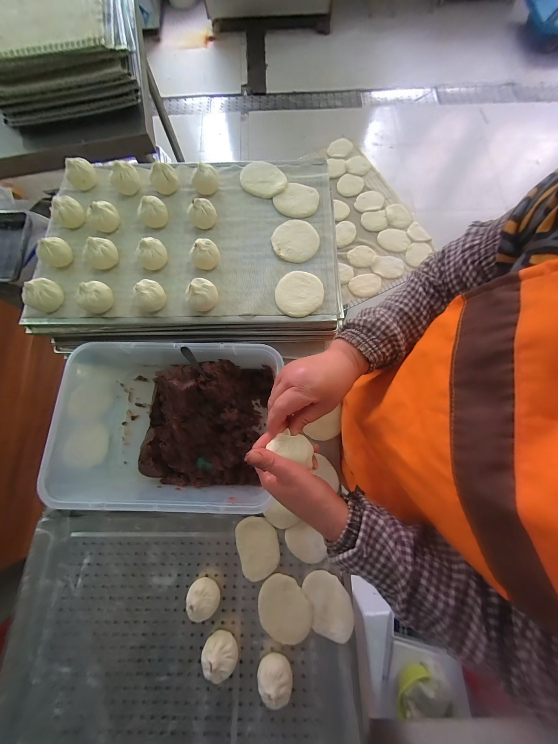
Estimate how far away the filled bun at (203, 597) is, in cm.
42.1
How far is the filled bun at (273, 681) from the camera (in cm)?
38.4
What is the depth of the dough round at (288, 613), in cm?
42.2
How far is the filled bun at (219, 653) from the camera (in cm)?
39.6
